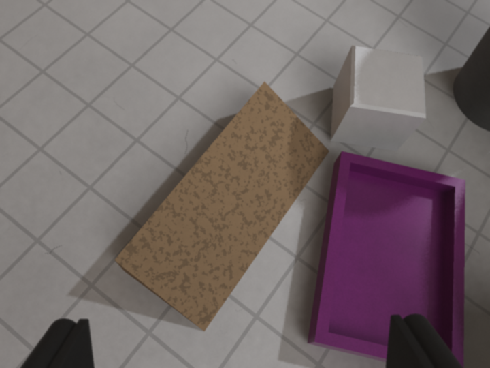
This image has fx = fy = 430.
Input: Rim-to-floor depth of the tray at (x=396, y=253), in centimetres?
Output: Approx. 0.9 cm
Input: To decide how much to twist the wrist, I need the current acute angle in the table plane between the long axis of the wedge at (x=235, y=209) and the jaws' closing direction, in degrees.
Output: Approx. 55 degrees
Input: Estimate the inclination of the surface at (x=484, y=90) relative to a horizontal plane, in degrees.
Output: Approx. 84 degrees
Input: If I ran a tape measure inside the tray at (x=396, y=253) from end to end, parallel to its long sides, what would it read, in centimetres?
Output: Approx. 8.4 cm
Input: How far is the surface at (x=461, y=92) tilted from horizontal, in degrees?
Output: Approx. 84 degrees
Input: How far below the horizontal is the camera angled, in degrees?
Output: Approx. 67 degrees
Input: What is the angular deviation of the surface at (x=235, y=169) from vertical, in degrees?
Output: Approx. 63 degrees
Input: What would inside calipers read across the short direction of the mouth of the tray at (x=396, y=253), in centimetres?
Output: Approx. 5.5 cm
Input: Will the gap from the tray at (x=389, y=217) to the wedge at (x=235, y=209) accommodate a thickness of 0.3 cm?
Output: Yes
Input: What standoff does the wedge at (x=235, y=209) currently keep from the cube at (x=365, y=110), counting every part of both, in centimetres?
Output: Approx. 0.5 cm
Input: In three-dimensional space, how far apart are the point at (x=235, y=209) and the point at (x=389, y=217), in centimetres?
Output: Approx. 8.0 cm
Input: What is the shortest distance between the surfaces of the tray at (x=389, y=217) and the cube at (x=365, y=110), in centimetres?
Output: Approx. 1.3 cm
